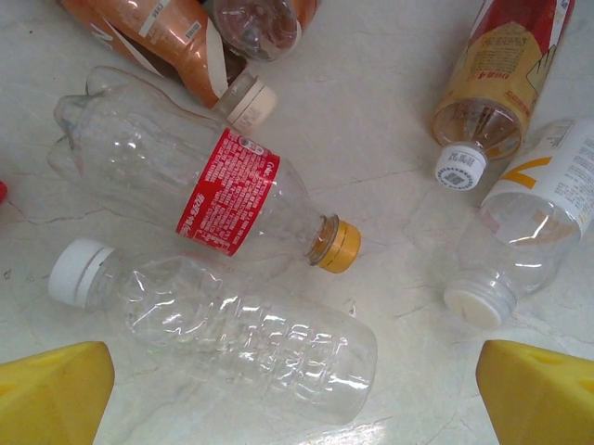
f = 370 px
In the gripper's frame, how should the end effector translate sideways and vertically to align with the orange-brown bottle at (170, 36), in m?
It's 0.064 m left and 0.078 m up.
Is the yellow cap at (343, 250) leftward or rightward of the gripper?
Confirmed: right.
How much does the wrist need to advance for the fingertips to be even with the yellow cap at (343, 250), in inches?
I'd say 4.1 in.
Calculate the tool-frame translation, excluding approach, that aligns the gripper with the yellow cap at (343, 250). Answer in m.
The gripper should go 0.028 m right and 0.028 m down.
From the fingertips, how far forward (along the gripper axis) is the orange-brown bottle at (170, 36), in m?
0.146 m forward.
